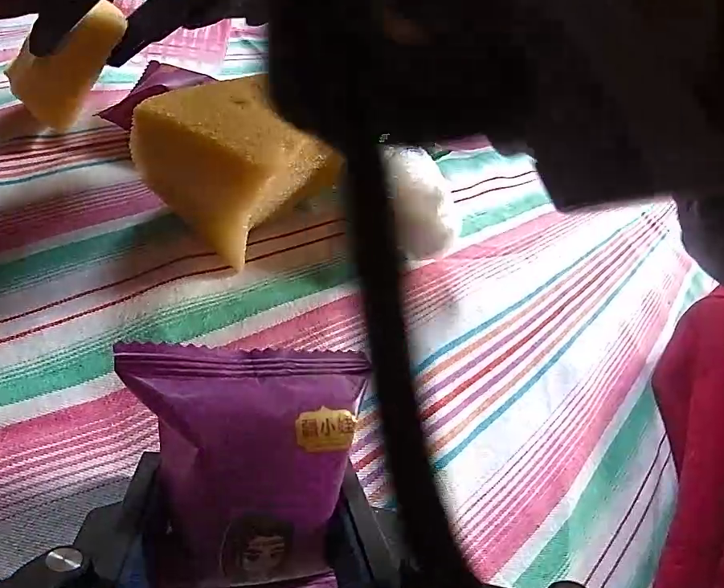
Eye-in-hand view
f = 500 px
What's the distance from my viewpoint to the spot at (251, 96)?
A. 0.085 metres
B. 0.635 metres
C. 0.325 metres
D. 0.167 metres
D.
Range to the spot at (92, 489)?
A. 0.225 metres
B. 0.104 metres
B.
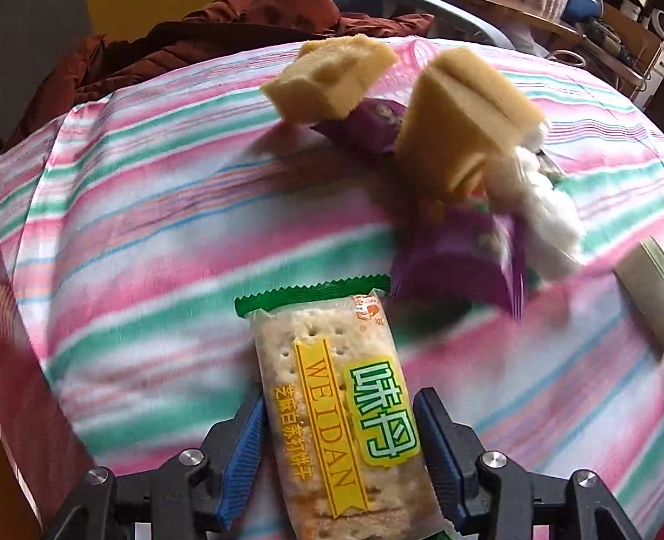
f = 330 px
What's the distance from my viewpoint to the spot at (562, 402)?
A. 0.233 metres
B. 0.120 metres
B.
Range to the spot at (89, 285)?
A. 0.147 metres
B. 0.071 metres
A.
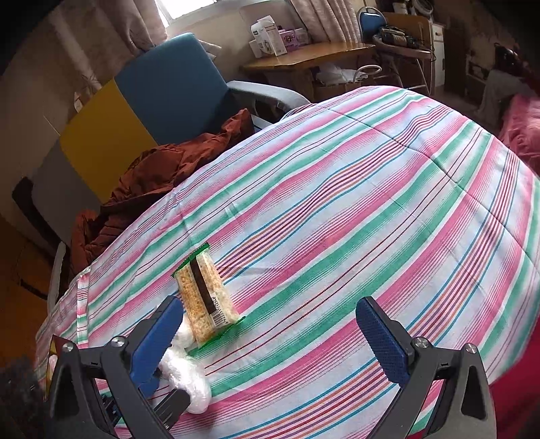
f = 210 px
What's the distance from my viewpoint to the spot at (141, 223)?
A. 0.144 metres
B. 0.345 metres
C. 0.223 metres
B.
Range to the spot at (111, 189)?
A. 1.460 metres
B. 0.719 metres
C. 0.354 metres
B.
